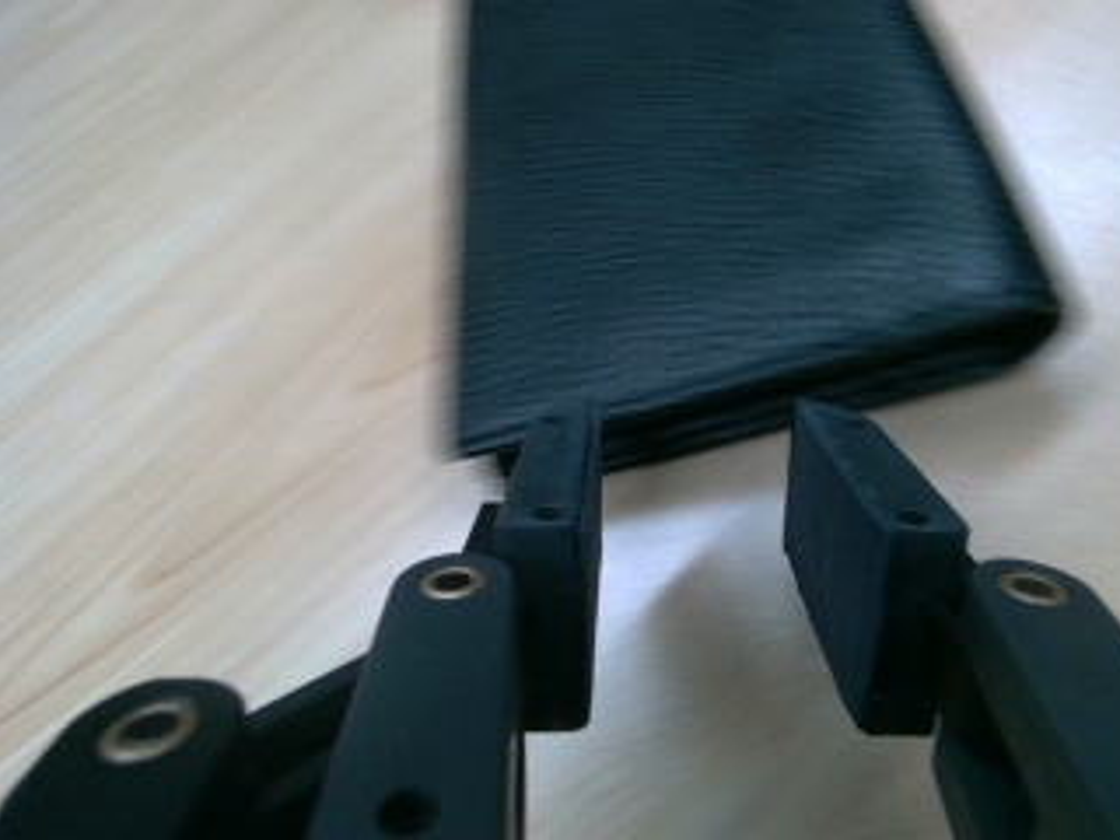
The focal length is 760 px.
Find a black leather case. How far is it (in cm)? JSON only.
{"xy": [750, 243], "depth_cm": 13.6}
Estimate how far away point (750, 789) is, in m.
0.103
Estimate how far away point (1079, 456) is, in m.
0.108
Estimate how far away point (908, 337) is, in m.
0.117
